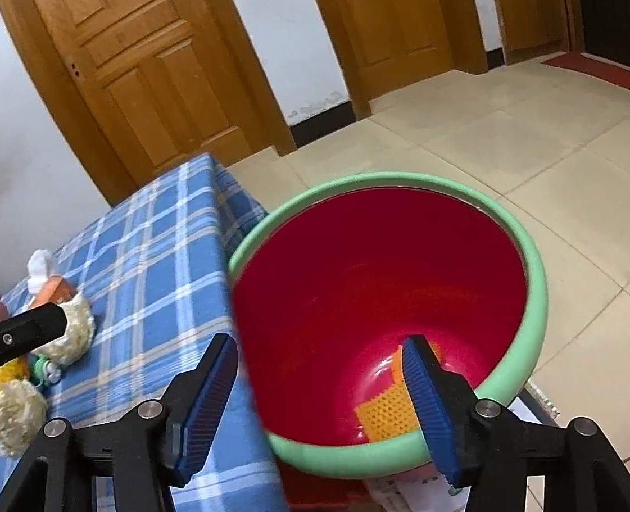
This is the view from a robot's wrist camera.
How much farther into the scene does point column 188, row 3 lie than point column 114, row 274? I need it in cm.
95.6
Would you say point column 320, row 132 lies more than 300 cm from where the camera is? Reply YES or NO.
NO
camera distance: point column 439, row 307 less than point column 93, row 396? Reply YES or NO.
NO
the depth at point column 227, row 50? I need it in cm.
148.3
Are the camera and point column 468, row 354 separated by more than 20 cm? Reply YES or NO.
YES
Compute the norm of the vector from point column 114, row 274 to point column 320, row 132. I need it in cm.
154.2
What's the straight distance from point column 188, row 3 over to point column 439, row 307? I need it in cm.
173.6
